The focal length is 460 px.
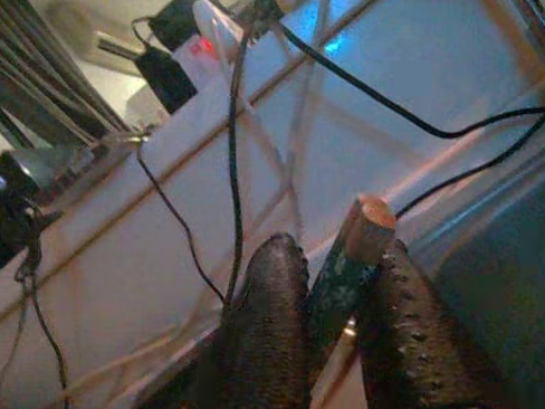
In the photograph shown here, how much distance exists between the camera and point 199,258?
0.479 metres

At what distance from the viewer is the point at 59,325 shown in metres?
0.519

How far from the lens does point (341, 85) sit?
0.430 meters

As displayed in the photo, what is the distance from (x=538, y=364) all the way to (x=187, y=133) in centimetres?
36.4

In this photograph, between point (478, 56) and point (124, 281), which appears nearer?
point (478, 56)

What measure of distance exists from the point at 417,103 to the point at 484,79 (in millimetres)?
65

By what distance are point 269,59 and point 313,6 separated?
6.0cm

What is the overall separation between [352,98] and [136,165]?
224mm

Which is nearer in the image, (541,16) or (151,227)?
(541,16)

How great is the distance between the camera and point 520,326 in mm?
333

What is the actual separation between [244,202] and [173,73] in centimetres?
16.9

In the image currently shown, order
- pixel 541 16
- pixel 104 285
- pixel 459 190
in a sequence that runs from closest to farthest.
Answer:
1. pixel 541 16
2. pixel 459 190
3. pixel 104 285

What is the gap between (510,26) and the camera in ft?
1.339

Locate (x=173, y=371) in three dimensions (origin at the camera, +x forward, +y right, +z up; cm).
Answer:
(47.8, -10.4, -17.6)

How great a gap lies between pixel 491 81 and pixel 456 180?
9.8 centimetres

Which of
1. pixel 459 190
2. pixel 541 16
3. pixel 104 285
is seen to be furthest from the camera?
pixel 104 285

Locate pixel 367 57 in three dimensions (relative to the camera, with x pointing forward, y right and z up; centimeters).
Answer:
(42.3, 8.9, 13.6)

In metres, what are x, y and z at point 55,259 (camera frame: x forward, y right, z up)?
(0.499, -0.235, -0.060)

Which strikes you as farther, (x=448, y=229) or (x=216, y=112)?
(x=216, y=112)

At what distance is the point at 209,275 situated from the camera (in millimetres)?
481

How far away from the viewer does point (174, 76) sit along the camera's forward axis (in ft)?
1.670

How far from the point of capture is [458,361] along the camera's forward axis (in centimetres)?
6.1

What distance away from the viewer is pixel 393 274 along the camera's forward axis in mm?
79
